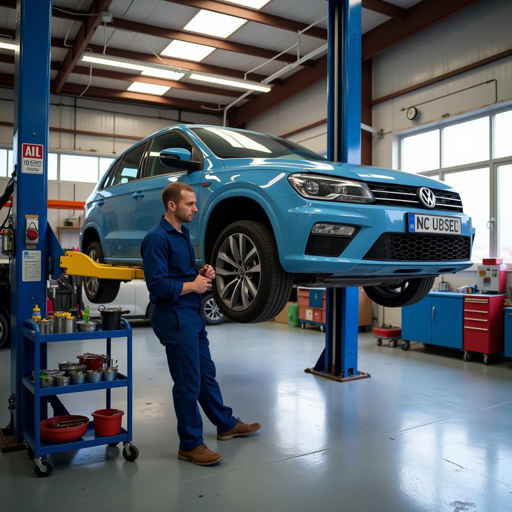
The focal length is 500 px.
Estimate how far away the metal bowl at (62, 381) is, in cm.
302.3
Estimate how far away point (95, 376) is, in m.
3.129
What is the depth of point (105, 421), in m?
3.162
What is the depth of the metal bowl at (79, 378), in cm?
308.2
